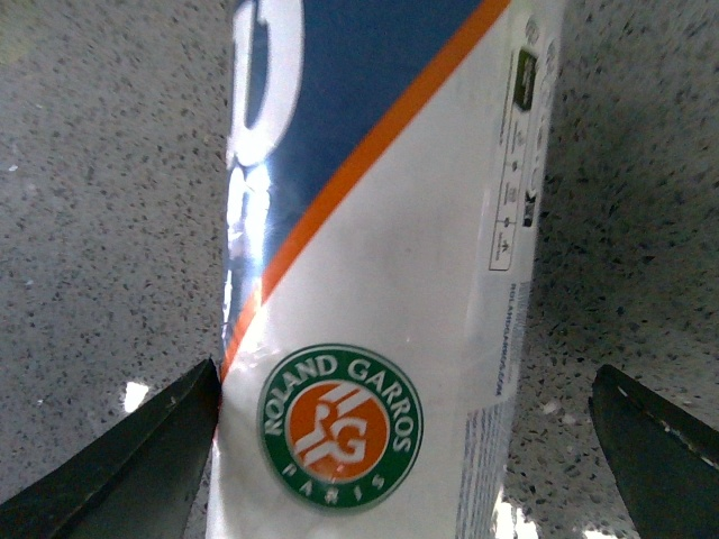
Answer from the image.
Locate a can and estimate the distance from the camera (millimetres).
Answer: (382, 225), 76 millimetres
